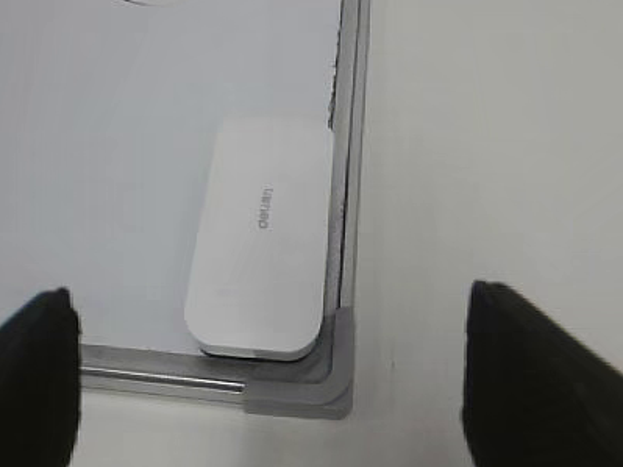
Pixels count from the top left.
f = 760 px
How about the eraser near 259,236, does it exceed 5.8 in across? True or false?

False.

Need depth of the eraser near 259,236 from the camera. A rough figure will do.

Depth: 35 cm.

